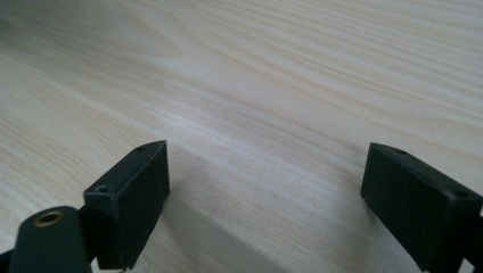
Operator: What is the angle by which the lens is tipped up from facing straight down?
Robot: About 29 deg
